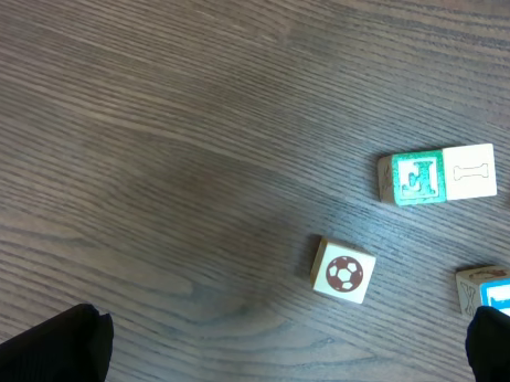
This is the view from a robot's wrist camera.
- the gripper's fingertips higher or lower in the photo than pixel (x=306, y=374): Higher.
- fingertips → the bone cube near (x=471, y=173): 0.17 metres.
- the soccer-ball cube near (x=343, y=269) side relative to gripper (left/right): Right.
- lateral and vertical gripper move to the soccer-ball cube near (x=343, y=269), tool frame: Right 0.04 metres, down 0.06 metres.
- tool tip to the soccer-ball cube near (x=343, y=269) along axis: 0.10 metres.
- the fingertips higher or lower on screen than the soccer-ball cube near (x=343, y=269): Lower.
